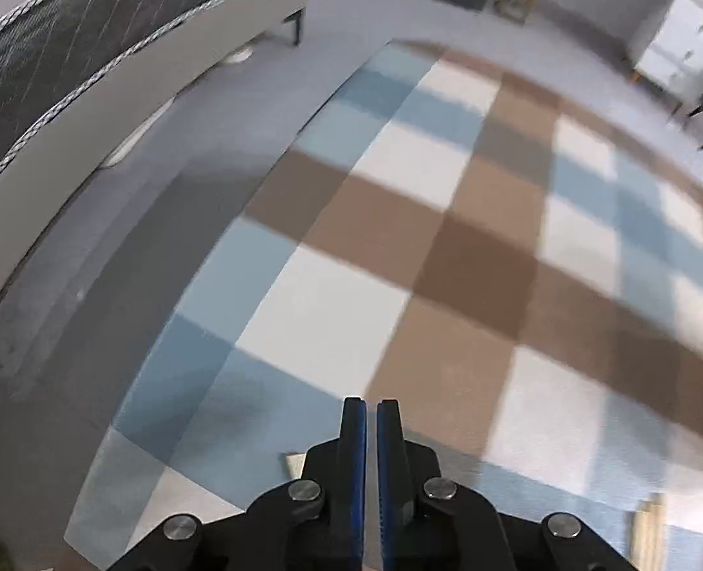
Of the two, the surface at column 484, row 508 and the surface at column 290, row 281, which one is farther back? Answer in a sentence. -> Checking the surface at column 484, row 508 against the surface at column 290, row 281, the farther from the camera turns out to be the surface at column 290, row 281.
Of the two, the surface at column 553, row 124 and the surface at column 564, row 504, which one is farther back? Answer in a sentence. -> Checking the surface at column 553, row 124 against the surface at column 564, row 504, the farther from the camera turns out to be the surface at column 553, row 124.
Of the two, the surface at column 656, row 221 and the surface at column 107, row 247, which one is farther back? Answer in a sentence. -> Checking the surface at column 656, row 221 against the surface at column 107, row 247, the farther from the camera turns out to be the surface at column 107, row 247.
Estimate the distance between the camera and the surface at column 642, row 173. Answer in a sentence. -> The surface at column 642, row 173 sits 29.6 centimetres from the camera.
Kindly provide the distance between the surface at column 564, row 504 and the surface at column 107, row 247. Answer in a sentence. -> Taking depth into account, the surface at column 564, row 504 and the surface at column 107, row 247 are 70.0 centimetres apart.
